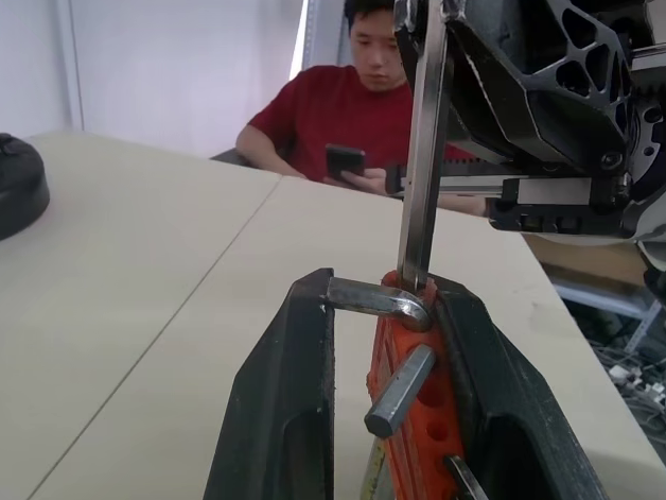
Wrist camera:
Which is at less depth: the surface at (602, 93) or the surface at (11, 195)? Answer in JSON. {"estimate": "surface at (602, 93)"}
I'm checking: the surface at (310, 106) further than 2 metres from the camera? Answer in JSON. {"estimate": false}
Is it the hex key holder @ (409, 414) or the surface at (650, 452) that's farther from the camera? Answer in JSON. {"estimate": "surface at (650, 452)"}
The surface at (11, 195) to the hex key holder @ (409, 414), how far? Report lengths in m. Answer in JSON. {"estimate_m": 0.454}
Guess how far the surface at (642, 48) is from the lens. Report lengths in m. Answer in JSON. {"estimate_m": 0.101}
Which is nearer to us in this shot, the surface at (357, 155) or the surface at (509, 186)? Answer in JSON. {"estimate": "surface at (509, 186)"}
